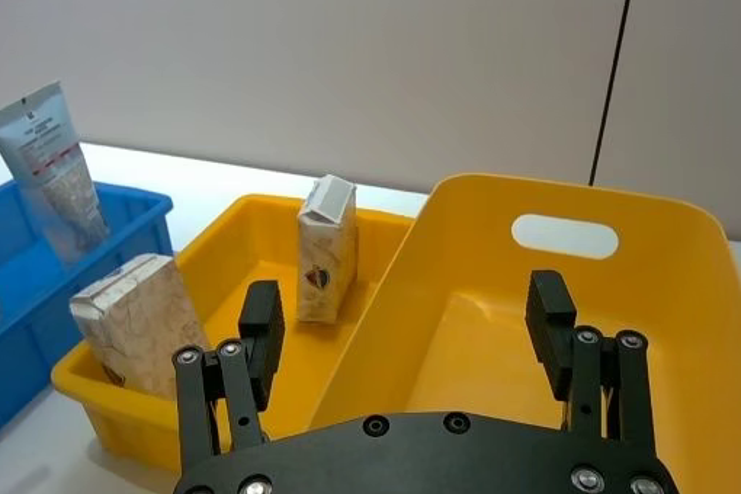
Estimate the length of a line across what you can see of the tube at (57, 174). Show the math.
Real span ≈ 4.9 cm
Edge pixels: (24, 192), (84, 160)
Apparent span = √((84 - 24)² + (192 - 160)²) = 68 px
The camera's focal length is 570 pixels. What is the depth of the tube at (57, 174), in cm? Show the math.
Distance = focal length × real span / apparent span = 570 × 4.9 / 68 = 41.1 cm
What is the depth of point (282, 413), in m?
0.393
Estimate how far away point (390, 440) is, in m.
0.119
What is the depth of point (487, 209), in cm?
41.0
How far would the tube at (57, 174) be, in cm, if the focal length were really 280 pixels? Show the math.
Distance = focal length × real span / apparent span = 280 × 4.9 / 68 = 20.2 cm
